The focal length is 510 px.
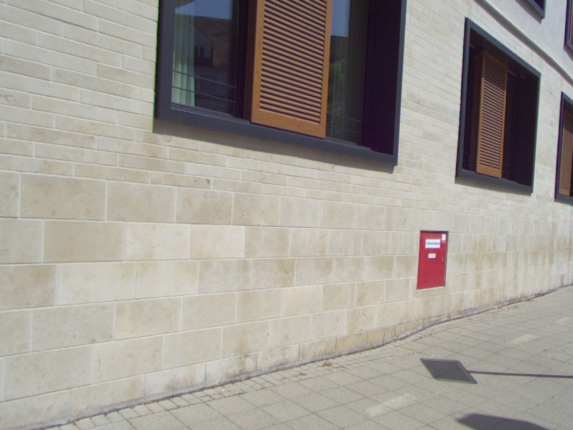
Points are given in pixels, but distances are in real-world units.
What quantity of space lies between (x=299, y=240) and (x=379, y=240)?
125 centimetres

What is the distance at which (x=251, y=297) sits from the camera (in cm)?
446

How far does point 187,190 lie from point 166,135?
1.40 feet

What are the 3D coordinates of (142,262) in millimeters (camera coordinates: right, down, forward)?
(-1036, 333, 3769)

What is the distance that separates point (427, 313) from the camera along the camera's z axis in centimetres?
646

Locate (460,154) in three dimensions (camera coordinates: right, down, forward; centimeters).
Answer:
(272, -90, 797)

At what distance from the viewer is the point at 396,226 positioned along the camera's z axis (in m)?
5.92

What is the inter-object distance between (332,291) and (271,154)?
1514mm

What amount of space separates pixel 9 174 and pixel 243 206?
178cm

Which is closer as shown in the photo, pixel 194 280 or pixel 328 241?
pixel 194 280

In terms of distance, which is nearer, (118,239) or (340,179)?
(118,239)

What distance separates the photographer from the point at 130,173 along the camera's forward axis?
3673 millimetres

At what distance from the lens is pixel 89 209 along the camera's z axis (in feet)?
11.5

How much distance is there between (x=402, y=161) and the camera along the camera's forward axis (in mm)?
5945

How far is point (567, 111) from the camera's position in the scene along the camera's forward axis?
1109 cm

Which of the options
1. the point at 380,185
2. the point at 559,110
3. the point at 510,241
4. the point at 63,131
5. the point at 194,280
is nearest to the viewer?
the point at 63,131

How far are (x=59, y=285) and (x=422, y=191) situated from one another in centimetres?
432

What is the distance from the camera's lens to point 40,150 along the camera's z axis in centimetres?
328

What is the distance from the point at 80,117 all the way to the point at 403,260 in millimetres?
3926

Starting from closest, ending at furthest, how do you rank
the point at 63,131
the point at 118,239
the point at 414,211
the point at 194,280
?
1. the point at 63,131
2. the point at 118,239
3. the point at 194,280
4. the point at 414,211

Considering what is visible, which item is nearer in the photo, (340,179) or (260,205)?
(260,205)

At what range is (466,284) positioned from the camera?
7.22 metres

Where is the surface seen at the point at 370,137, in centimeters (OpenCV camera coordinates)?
(100, -87, 603)
